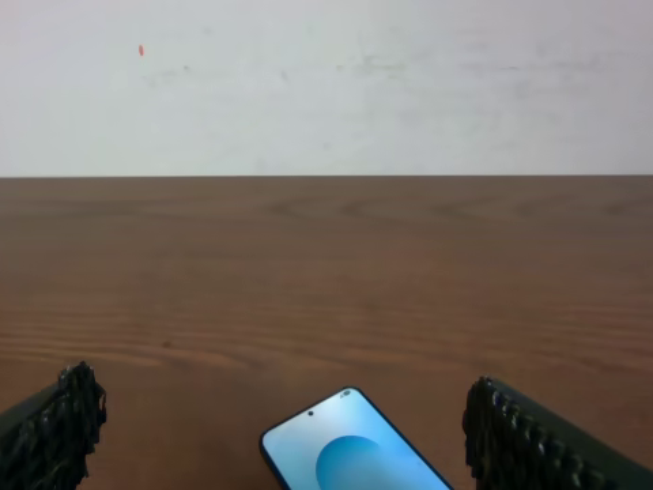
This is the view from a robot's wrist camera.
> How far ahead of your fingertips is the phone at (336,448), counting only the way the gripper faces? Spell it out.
Eleven centimetres
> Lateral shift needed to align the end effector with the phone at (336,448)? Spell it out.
Right three centimetres
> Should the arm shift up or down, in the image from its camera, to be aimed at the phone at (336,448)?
Down
